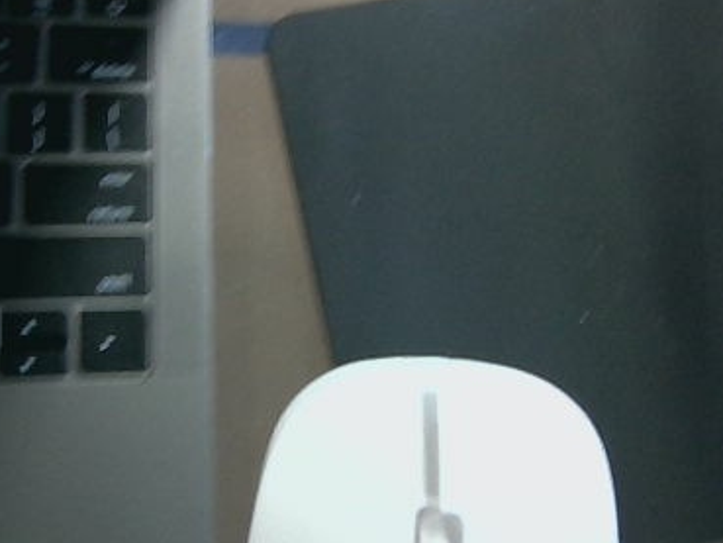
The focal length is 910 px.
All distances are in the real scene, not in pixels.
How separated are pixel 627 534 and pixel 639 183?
0.095 metres

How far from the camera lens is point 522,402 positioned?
13.9cm

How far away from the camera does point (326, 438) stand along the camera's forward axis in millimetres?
138

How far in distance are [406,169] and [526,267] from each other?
4.2 cm

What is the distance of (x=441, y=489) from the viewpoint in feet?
0.426

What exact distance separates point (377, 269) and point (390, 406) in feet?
0.357

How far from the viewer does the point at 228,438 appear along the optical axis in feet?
0.760

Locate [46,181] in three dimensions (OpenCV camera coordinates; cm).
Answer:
(-8.0, -2.3, 23.0)

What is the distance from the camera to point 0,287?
0.736 feet

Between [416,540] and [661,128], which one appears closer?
[416,540]

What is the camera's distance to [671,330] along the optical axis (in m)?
0.251

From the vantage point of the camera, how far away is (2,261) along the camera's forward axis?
0.226 meters

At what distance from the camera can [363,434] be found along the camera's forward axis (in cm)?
13.7

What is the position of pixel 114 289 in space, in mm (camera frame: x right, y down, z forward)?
(-62, 4, 229)

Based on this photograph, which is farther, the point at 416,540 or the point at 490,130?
the point at 490,130

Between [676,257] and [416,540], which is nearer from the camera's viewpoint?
[416,540]

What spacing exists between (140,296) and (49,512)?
0.184ft

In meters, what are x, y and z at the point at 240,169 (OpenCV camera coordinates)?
(-0.033, -0.028, 0.247)

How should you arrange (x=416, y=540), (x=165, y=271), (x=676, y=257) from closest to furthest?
1. (x=416, y=540)
2. (x=165, y=271)
3. (x=676, y=257)

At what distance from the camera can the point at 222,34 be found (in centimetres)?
25.4

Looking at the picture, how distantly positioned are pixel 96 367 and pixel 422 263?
0.291 ft

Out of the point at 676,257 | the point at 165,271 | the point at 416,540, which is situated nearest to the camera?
the point at 416,540
